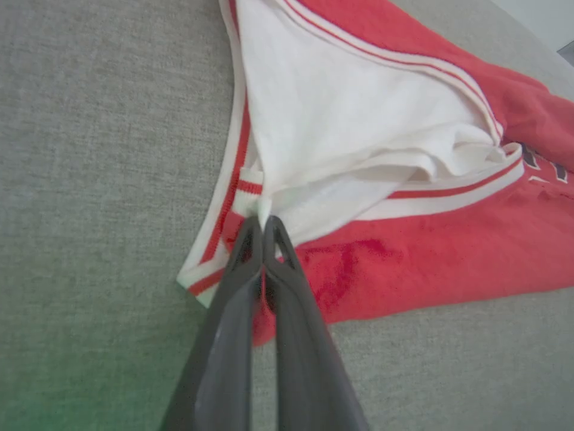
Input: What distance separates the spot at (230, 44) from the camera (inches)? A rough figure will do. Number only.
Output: 5
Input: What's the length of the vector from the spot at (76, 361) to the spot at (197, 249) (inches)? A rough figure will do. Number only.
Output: 2
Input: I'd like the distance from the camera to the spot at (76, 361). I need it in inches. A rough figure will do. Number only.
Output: 3
